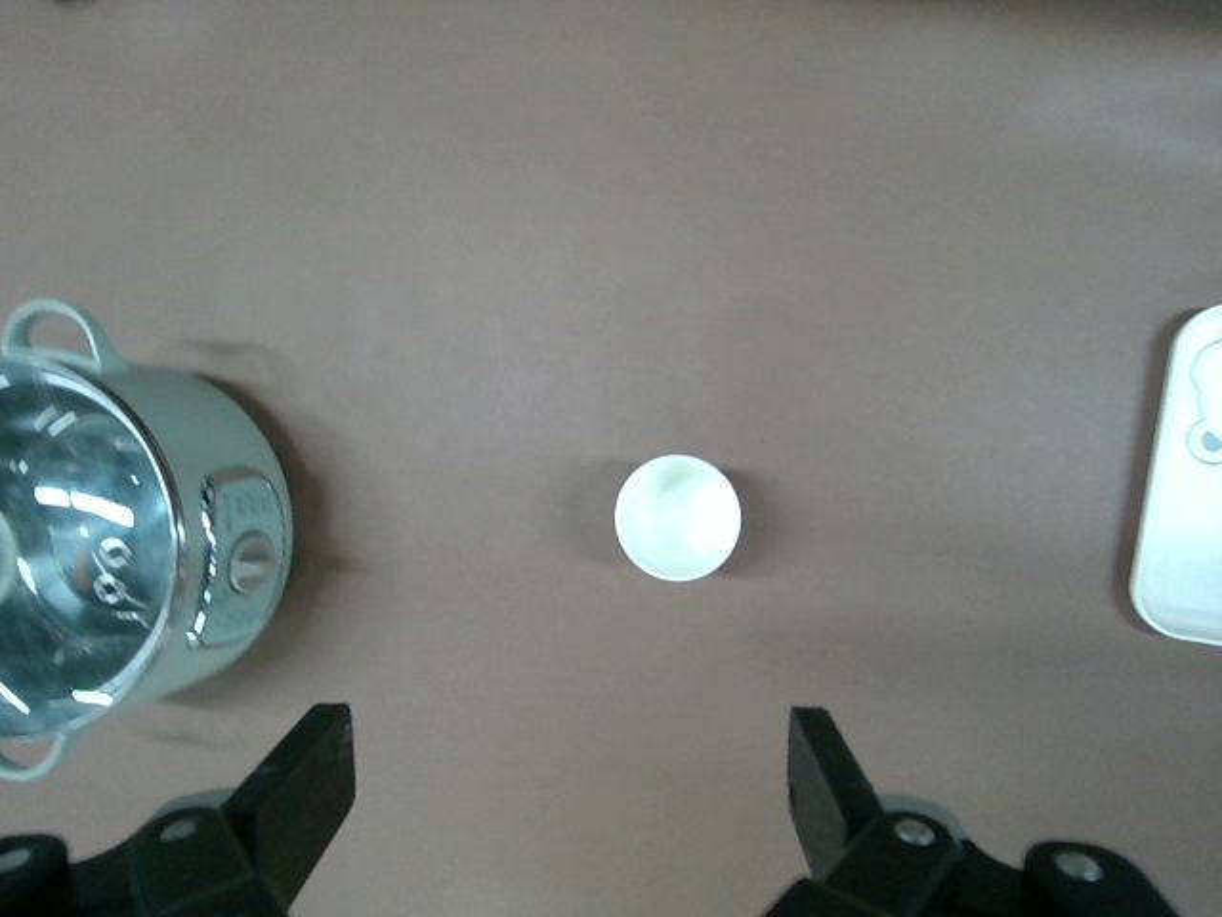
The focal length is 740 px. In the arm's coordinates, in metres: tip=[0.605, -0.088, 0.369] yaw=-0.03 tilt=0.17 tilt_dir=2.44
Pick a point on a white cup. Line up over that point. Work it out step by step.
White cup: pixel (676, 507)
Spot straight below the gripper: (664, 574)
Error right in the image ≈ 0.007 m
Error up in the image ≈ 0.040 m
Image right, in the arm's axes = (cos(yaw), sin(yaw)) = (cos(-0.03), sin(-0.03)) = (1.000, -0.030)
Image up, in the arm's axes = (-sin(yaw), cos(yaw)) = (0.030, 1.000)
Move = error right * image right + error up * image up = 0.007 * (1.000, -0.030) + 0.040 * (0.030, 1.000) = (0.008, 0.040) m
Target = tip + move = (0.605, -0.088) + (0.008, 0.040) = (0.613, -0.048) m
Length of the move = sqrt(0.008^2 + 0.040^2) = 0.041 m
Lined up to begin with (within 0.02 m)? 0.041 >= 0.02, so no
